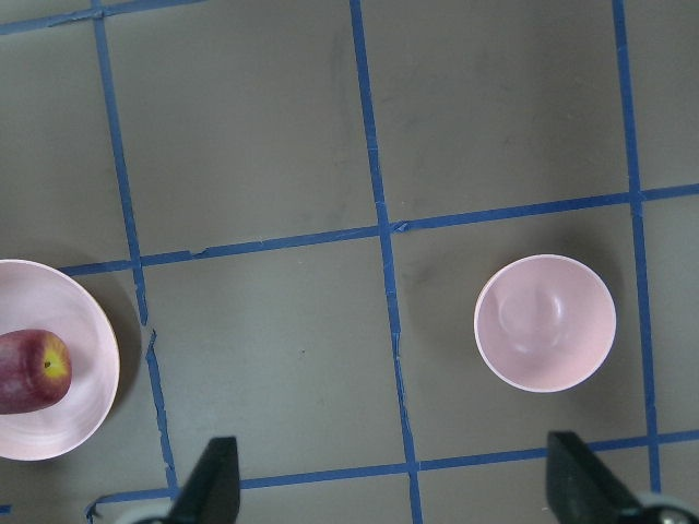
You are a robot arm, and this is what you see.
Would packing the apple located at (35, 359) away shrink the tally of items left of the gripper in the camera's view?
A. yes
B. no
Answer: A. yes
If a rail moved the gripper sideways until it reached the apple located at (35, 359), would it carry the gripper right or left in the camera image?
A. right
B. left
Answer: B. left
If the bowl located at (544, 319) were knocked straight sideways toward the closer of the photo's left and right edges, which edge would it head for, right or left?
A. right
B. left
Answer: A. right
